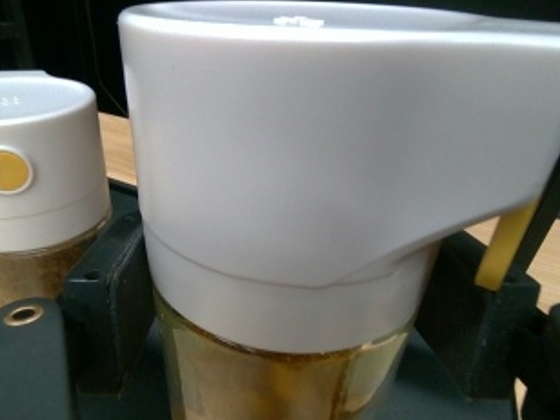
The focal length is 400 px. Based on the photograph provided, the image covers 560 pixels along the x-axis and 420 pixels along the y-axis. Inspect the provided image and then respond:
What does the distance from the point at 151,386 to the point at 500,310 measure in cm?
16.1

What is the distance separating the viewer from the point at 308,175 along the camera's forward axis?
47 mm

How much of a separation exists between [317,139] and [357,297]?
0.026 m

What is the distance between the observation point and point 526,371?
0.070 meters

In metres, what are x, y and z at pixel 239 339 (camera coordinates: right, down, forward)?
(-0.007, 0.020, 0.062)

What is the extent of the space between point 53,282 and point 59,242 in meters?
0.017

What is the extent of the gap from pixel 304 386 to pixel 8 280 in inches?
4.90

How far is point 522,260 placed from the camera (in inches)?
9.64

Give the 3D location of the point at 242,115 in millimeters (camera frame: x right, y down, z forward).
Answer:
(-4, -10, 44)

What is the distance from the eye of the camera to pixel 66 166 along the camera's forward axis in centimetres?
12.4

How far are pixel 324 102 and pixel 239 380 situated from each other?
49 mm

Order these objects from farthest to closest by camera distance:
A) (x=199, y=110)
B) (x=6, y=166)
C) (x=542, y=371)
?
(x=6, y=166) → (x=542, y=371) → (x=199, y=110)

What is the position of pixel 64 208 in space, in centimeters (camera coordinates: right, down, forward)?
(-7.4, -0.1, 12.9)

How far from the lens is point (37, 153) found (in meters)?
0.115

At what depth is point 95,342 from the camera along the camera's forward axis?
6.6 cm

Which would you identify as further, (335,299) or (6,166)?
(6,166)

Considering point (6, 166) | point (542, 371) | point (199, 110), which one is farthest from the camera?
point (6, 166)

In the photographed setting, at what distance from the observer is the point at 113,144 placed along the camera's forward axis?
41.4 centimetres

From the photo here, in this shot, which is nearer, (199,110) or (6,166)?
(199,110)

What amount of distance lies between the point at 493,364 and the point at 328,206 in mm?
49

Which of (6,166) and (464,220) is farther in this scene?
(6,166)

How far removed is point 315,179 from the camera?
0.047 meters

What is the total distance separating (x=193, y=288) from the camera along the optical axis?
0.061 metres
